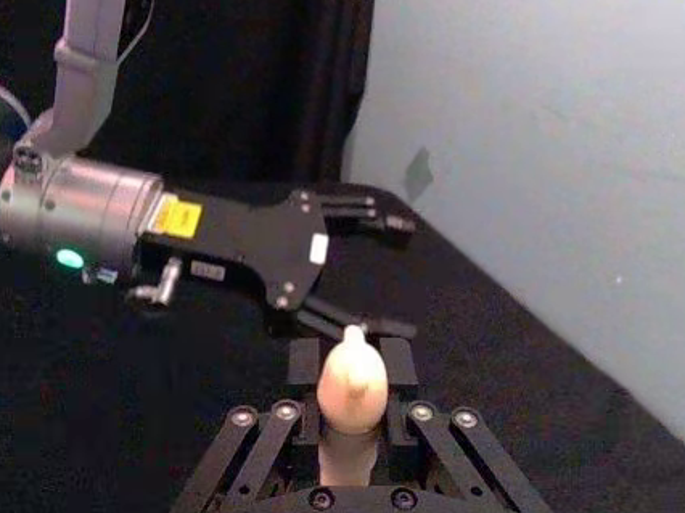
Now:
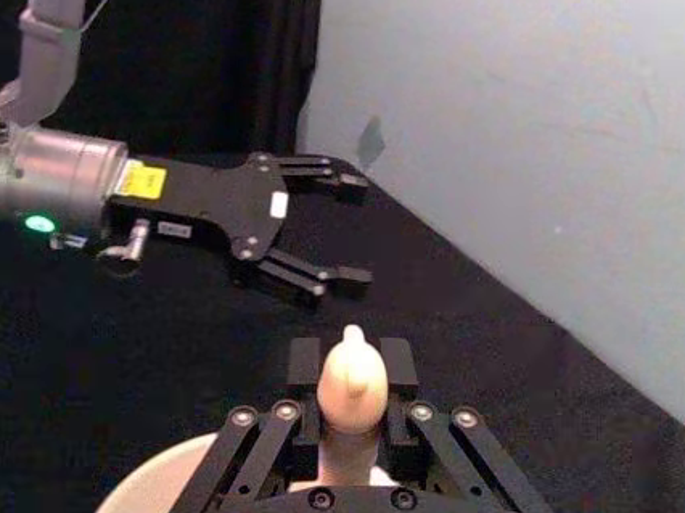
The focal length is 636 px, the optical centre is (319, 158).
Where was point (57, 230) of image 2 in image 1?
[87, 266]
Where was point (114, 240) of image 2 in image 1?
[146, 279]
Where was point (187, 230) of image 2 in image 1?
[220, 272]
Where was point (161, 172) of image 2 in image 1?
[196, 209]
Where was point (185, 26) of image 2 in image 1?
[234, 50]
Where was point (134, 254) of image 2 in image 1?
[164, 297]
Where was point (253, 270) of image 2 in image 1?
[288, 320]
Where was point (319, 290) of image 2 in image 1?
hidden
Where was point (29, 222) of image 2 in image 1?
[59, 256]
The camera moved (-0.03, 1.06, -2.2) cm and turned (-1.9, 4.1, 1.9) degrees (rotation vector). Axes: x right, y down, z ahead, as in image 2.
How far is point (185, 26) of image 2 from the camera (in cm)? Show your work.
In image 1: (234, 50)
Lens distortion: small
With the camera's turn undone = (234, 50) rotated by (1.9, -4.1, -1.9) degrees = (182, 30)
Shift in y = 30 − 26 = 4 px, too small to triangulate
Estimated depth ≈ 94.6 cm
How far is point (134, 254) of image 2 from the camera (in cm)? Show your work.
In image 1: (164, 297)
Lens distortion: small
With the camera's turn undone = (164, 297) rotated by (1.9, -4.1, -1.9) degrees = (121, 283)
Shift in y = 283 − 254 = 29 px
Pixels from centre = 283 − 158 = 125 px
Depth = (focal length × move down − pixels from centre × move ahead) ÷ shift = (636 × 1.06 − 125 × (-2.2)) ÷ 29 = (674.16 − (-275)) ÷ 29 = 949.16 ÷ 29 = 32.7 cm
